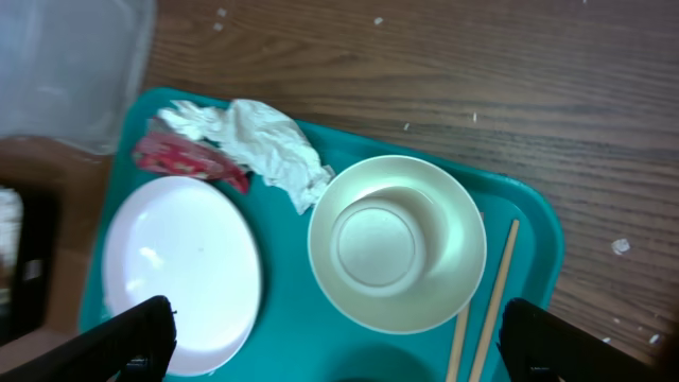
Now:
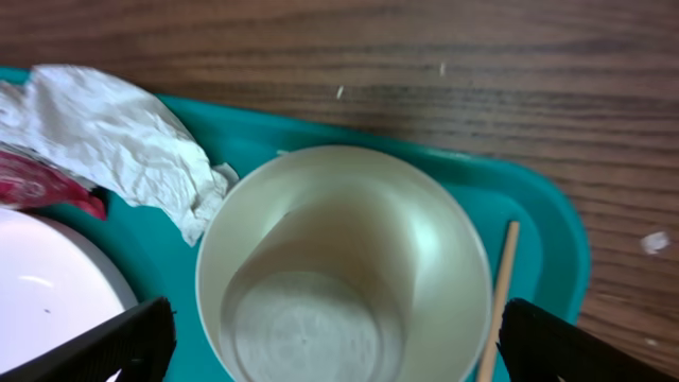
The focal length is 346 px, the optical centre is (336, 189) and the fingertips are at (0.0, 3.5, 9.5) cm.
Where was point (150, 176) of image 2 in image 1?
[285, 166]
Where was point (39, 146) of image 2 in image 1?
[232, 143]
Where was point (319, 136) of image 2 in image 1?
[390, 151]
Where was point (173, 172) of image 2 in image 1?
[298, 166]
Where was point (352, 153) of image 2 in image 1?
[410, 162]
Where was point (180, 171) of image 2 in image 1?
[302, 166]
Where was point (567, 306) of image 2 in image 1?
[546, 283]
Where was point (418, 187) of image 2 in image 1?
[450, 188]
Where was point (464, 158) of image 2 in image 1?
[484, 174]
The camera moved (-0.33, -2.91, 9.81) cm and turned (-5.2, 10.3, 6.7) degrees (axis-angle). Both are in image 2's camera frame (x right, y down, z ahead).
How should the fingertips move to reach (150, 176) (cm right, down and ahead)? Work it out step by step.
Same point in image 1: (285, 166)
Lens distortion: small
Corrected for the turn = (285, 166) rotated by (5.2, -10.3, -6.7) degrees = (214, 143)
Disparity in x = 214 − 150 = 64 px
Pixels from centre = 214 − 336 = -122 px
Depth = (focal length × move right − pixels from centre × move ahead) / disparity = (346 × (-0.33) − (-122) × 9.81) / 64 = (-114.18 − (-1196.82)) / 64 = 1082.64 / 64 = 16.9 cm
Right of the camera = (x − centre x) × depth / focal length = (150 − 336) × 16.9 / 346 = -9.1 cm
Down from the camera = (y − centre y) × depth / focal length = (176 − 189) × 16.9 / 346 = -0.6 cm
Offset = (right, down, depth) − fingertips = (-9.1, -0.6, 16.9) − (0.0, 3.5, 9.5) = (-9.1, -4.1, 7.4) cm
If I closed now, would that point be between the fingertips? no
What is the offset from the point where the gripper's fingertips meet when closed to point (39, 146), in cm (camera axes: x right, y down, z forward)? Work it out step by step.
Same point in image 1: (232, 143)
Lens distortion: small
Corrected for the turn = (232, 143) rotated by (5.2, -10.3, -6.7) degrees = (150, 123)
Disparity in x = 150 − 39 = 111 px
Pixels from centre = 150 − 336 = -186 px
Depth = (focal length × move right − pixels from centre × move ahead) / disparity = (346 × (-0.33) − (-186) × 9.81) / 111 = (-114.18 − (-1824.66)) / 111 = 1710.48 / 111 = 15.4 cm
Right of the camera ≈ -13.4 cm
Down from the camera ≈ -1.9 cm
Offset = (right, down, depth) − fingertips = (-13.4, -1.9, 15.4) − (0.0, 3.5, 9.5) = (-13.4, -5.4, 5.9) cm
If I closed now, would that point be between the fingertips? no
